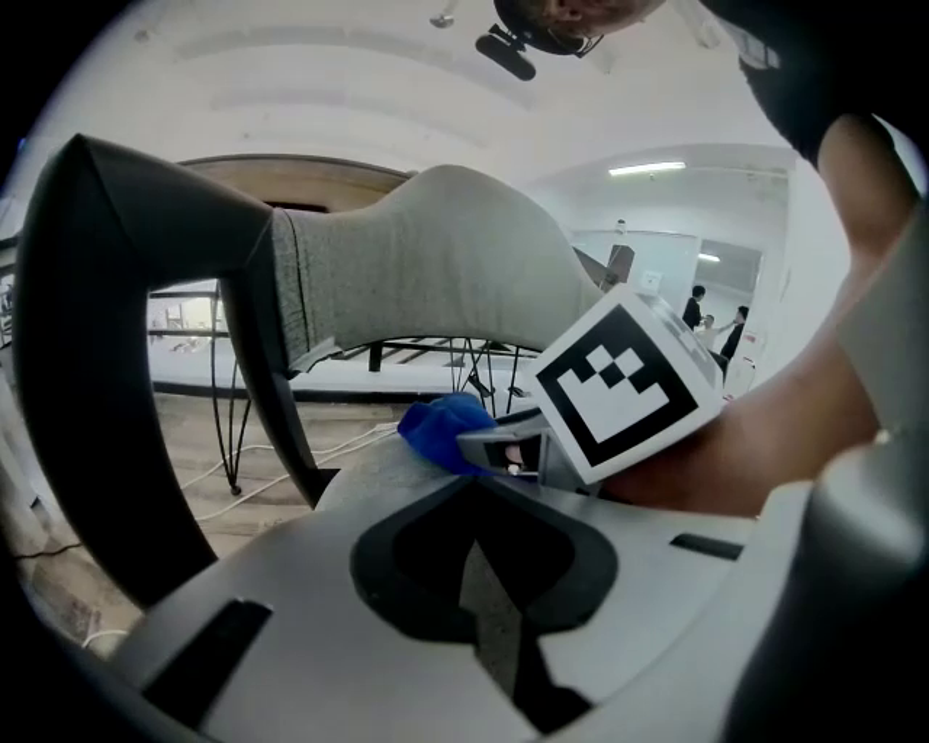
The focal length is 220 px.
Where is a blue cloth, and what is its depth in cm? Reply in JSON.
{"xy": [430, 427], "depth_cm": 21.2}
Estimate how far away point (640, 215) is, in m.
2.47
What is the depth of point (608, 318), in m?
0.08
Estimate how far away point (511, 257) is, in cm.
32.0
